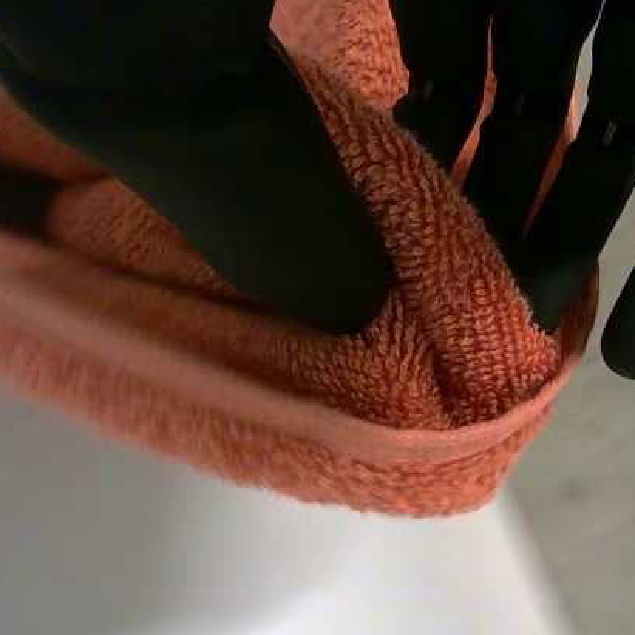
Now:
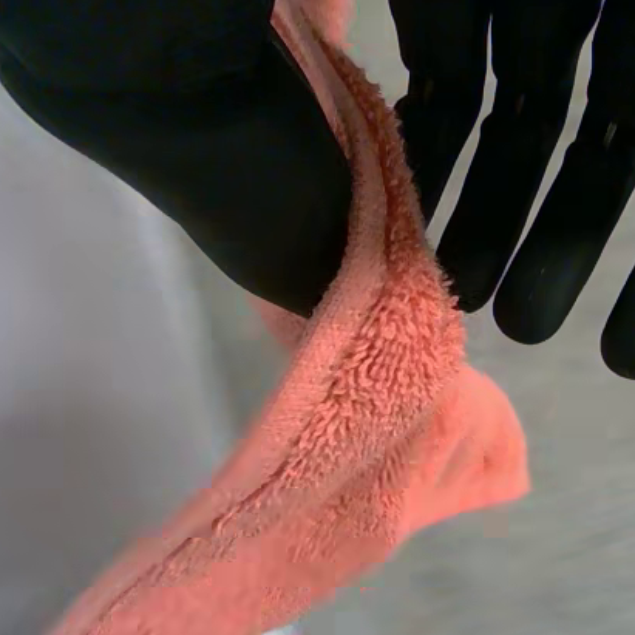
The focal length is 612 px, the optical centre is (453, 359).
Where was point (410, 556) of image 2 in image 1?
out of view
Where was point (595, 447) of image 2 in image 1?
out of view
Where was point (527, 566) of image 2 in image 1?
out of view
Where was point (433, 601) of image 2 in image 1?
out of view
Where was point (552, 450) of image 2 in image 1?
out of view
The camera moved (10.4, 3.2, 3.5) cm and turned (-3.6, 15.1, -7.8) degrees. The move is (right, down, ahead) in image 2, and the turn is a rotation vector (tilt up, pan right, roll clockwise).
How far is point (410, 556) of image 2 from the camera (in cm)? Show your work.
In image 1: out of view, so can't triangulate
Depth by eye ≈ 57.0 cm
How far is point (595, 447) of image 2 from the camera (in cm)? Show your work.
In image 1: out of view, so can't triangulate
Depth by eye ≈ 55.9 cm
